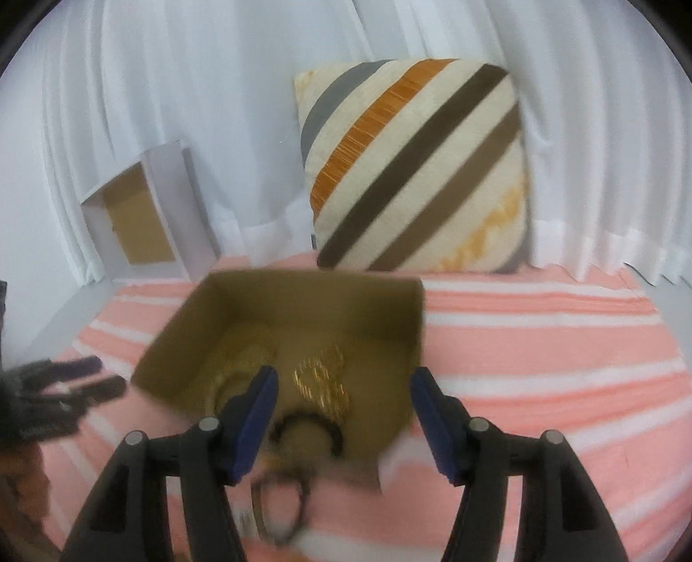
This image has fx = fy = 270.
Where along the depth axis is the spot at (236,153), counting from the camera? Along the camera's viewing axis, the spot at (236,153) is 44.8 cm out.
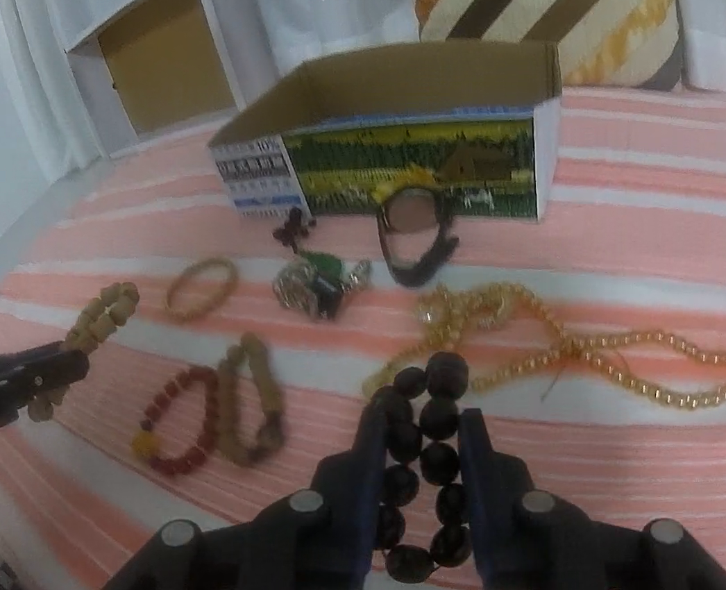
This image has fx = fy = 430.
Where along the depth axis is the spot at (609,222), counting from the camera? Along the camera's viewing axis, the spot at (609,222) is 26.6 cm out.
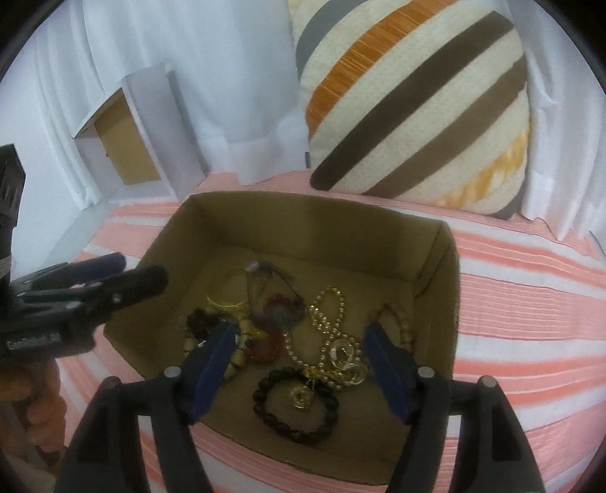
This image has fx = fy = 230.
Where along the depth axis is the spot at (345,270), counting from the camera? Along the camera's viewing axis, the spot at (345,270) is 26.6 cm out.
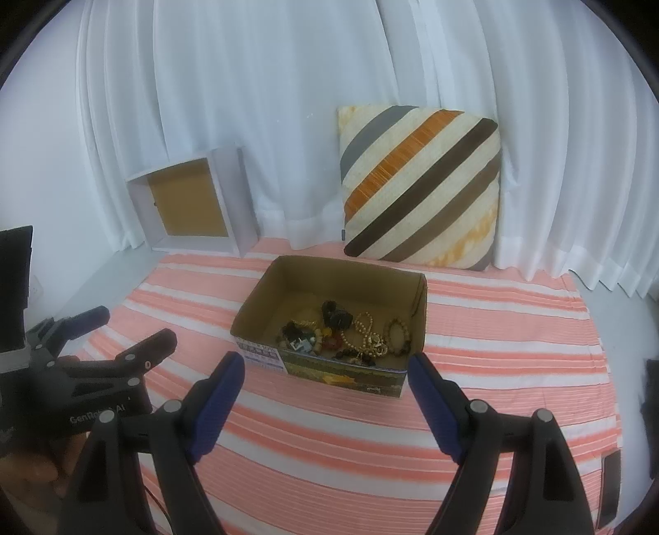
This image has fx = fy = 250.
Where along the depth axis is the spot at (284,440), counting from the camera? Along the camera's viewing axis, the spot at (284,440) is 31.3 cm out.
